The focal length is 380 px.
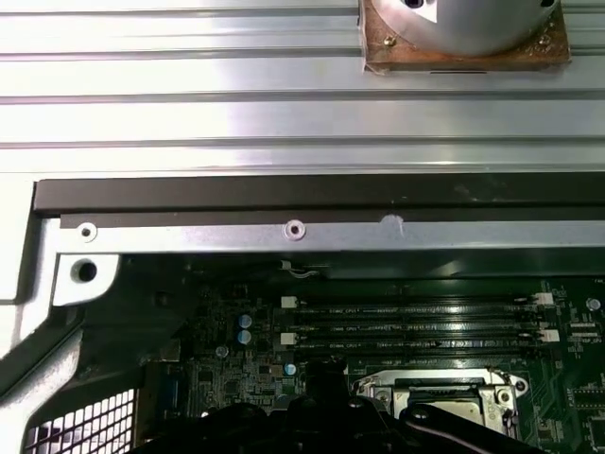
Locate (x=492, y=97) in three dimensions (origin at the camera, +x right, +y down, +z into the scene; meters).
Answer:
(0.147, -0.104, 0.286)

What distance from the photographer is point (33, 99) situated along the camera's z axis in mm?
285

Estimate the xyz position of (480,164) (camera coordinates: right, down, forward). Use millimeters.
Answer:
(131, -50, 272)

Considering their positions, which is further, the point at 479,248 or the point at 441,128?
the point at 441,128

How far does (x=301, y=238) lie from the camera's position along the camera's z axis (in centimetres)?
8.9

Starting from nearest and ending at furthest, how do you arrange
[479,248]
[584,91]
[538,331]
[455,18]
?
[479,248], [538,331], [455,18], [584,91]

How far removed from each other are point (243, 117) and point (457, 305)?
199mm

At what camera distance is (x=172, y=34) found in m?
0.305

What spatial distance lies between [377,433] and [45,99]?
32.6 cm

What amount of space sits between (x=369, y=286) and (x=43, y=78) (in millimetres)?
294

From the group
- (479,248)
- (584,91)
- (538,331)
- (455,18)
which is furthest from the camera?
(584,91)

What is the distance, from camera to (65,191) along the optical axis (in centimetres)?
9.1

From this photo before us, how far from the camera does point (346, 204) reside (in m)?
0.090

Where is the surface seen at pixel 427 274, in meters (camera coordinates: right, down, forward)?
(0.077, 0.026, 0.227)

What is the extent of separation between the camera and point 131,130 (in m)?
0.279

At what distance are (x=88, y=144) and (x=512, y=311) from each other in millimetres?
314

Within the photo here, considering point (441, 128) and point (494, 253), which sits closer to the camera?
point (494, 253)

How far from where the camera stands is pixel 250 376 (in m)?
0.224

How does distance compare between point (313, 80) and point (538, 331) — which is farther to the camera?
point (313, 80)

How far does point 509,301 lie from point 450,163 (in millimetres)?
104

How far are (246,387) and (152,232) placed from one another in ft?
0.532

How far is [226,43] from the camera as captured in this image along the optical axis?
30.2 cm

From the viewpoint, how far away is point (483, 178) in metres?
0.090
